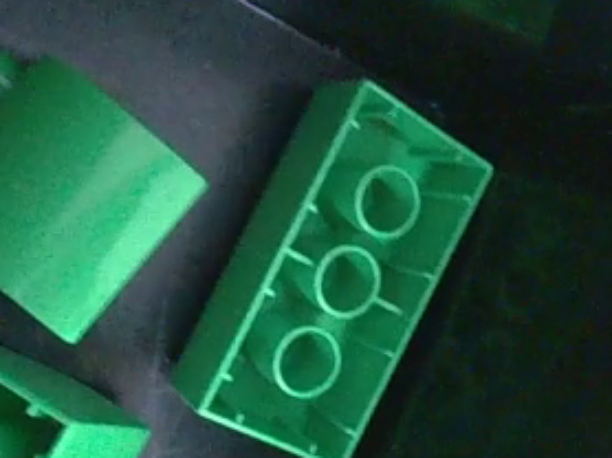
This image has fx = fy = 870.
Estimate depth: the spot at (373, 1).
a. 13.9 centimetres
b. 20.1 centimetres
a

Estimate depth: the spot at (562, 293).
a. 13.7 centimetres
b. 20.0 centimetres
a

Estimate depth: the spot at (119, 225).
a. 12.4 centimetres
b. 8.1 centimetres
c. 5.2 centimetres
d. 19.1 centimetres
a

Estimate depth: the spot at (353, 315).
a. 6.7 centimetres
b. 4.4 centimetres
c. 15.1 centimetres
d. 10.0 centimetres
c

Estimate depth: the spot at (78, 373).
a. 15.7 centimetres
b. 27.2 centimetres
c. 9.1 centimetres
a

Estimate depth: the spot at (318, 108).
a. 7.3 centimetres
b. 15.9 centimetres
b

